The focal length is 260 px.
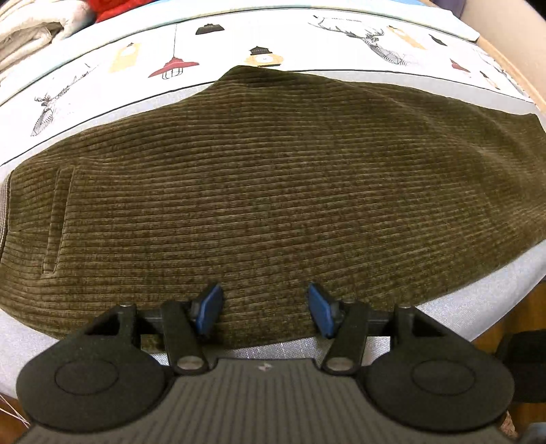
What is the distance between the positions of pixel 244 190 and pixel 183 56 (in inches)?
11.83

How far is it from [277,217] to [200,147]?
0.294ft

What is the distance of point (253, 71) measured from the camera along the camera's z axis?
0.231m

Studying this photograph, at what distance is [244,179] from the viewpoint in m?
0.189

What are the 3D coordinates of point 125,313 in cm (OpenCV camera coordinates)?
(-5.6, 3.3, 8.4)

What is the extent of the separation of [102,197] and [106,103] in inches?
7.95

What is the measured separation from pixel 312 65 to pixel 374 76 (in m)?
0.095

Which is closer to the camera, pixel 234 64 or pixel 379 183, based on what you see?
pixel 379 183

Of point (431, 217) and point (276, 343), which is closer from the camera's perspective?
point (276, 343)

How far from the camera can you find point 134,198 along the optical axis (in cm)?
17.6

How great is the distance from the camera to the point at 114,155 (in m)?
0.192

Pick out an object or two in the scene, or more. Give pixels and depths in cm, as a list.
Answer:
- printed sheet (170,57): 31.8 cm
- olive-green corduroy pants (273,191): 18.5 cm
- grey bed cover (478,301): 15.3 cm

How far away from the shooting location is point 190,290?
0.152m

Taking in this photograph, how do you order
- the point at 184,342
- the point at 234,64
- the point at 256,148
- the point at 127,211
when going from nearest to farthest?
the point at 184,342 < the point at 127,211 < the point at 256,148 < the point at 234,64

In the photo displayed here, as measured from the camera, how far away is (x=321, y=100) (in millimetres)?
231

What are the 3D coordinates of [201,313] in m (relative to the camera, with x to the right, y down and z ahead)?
(-0.028, 0.035, 0.098)

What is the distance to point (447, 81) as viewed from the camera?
12.96 inches

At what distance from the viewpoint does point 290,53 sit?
0.319 m
